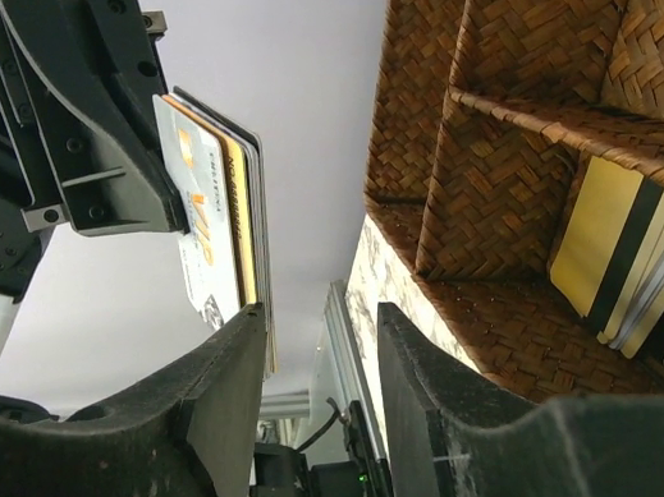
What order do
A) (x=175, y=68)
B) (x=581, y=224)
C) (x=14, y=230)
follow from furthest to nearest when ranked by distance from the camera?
(x=175, y=68), (x=14, y=230), (x=581, y=224)

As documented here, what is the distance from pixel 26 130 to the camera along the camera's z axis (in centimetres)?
22.2

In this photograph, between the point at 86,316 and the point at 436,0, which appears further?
the point at 86,316

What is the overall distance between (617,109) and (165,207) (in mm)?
199

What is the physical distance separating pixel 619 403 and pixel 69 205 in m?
0.230

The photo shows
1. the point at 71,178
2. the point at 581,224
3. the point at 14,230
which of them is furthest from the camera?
the point at 14,230

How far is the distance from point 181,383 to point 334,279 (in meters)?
0.667

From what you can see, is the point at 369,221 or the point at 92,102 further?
the point at 369,221

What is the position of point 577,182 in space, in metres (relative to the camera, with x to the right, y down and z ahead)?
(0.123, -0.033, 0.248)

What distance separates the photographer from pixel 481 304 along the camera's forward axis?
243 millimetres

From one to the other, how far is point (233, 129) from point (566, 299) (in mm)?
195

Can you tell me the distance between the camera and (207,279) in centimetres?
17.3

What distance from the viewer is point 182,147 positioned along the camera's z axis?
0.153m

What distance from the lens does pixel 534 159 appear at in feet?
0.802

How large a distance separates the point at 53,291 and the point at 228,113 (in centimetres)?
35.0

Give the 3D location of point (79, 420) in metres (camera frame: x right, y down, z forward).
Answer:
(-0.032, 0.022, 0.064)

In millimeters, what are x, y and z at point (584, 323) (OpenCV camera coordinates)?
(120, 36, 235)

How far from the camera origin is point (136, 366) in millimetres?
791

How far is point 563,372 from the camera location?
0.201 m

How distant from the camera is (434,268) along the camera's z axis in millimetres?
258

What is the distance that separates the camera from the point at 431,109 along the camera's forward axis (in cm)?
33.2

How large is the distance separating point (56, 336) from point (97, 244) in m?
0.188

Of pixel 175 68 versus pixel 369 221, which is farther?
pixel 369 221
